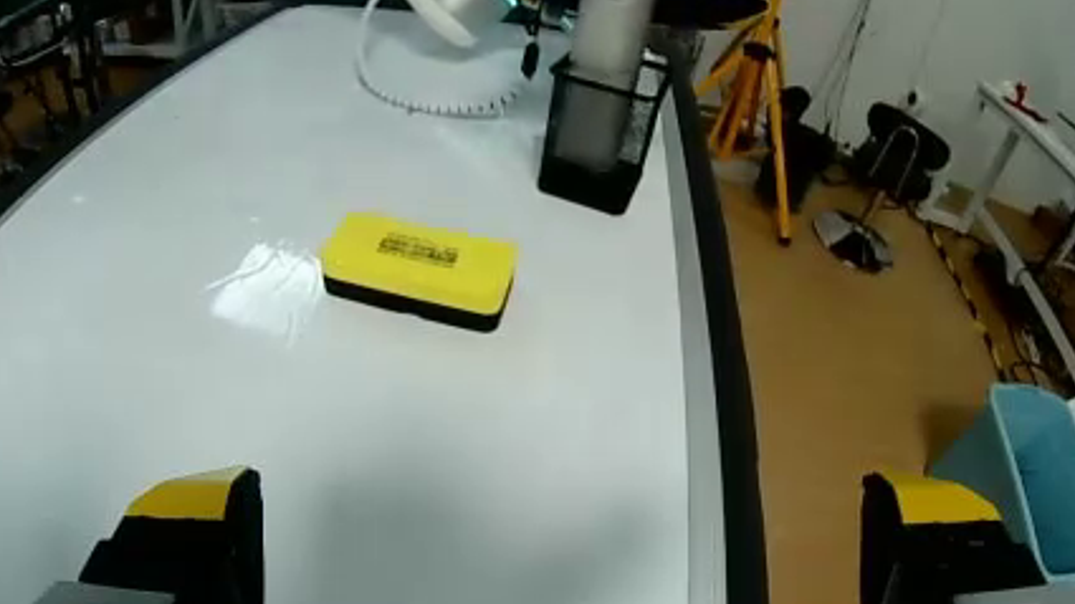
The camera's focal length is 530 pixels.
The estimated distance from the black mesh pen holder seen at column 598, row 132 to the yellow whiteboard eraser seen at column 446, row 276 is 6.0 inches.
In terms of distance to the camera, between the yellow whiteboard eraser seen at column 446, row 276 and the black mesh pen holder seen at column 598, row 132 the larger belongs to the black mesh pen holder.
